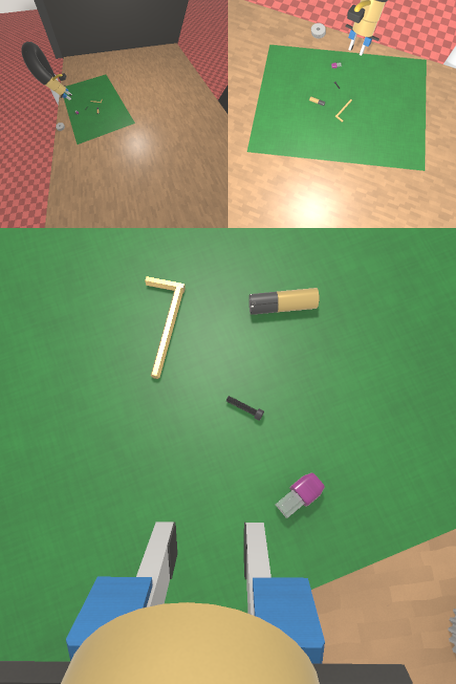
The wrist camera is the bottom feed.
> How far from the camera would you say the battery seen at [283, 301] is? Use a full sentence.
The battery seen at [283, 301] has a depth from the camera of 27.1 centimeters.
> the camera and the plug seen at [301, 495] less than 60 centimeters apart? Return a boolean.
true
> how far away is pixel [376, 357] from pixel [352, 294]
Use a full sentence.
Measured point to point, pixel [352, 294] and pixel [376, 357] are 5.4 centimeters apart.
